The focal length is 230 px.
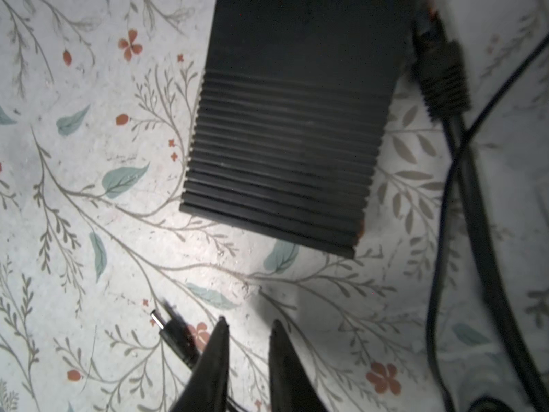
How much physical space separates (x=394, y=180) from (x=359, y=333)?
6.4cm

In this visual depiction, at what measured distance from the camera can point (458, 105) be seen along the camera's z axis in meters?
0.087

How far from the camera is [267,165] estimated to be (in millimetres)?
82

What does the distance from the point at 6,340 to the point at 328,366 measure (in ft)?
0.680

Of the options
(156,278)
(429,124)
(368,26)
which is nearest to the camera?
(368,26)

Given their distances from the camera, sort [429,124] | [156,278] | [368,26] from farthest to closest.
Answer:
[156,278], [429,124], [368,26]

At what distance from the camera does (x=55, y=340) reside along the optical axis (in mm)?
132

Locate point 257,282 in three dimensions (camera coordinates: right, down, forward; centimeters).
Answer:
(-0.9, 3.4, 11.2)

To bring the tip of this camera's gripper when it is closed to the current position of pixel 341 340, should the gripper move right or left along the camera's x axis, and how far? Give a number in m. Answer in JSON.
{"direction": "right", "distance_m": 0.041}

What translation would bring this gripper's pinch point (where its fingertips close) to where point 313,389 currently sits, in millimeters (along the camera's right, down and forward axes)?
(22, -3, -31)

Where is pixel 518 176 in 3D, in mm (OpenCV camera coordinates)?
(90, -10, 97)

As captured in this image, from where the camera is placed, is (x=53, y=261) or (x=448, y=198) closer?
(x=448, y=198)

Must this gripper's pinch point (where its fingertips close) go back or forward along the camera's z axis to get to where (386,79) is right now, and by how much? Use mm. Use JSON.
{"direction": "back", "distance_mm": 19}

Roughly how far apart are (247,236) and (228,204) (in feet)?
0.104

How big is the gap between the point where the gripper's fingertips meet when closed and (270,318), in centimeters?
2.0

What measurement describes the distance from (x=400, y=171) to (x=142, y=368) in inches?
6.37

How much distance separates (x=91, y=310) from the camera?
0.127 meters

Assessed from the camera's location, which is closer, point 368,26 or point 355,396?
point 368,26

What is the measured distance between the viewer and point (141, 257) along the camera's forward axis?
0.393ft

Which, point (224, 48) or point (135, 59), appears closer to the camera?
point (224, 48)

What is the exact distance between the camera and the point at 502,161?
0.097 m

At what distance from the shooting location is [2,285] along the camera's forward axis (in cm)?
13.5

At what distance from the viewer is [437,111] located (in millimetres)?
89

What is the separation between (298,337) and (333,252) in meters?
0.054

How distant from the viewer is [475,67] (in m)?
0.095

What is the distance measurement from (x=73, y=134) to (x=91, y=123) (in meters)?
0.014

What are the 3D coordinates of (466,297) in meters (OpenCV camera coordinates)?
(0.075, 0.034, 0.102)
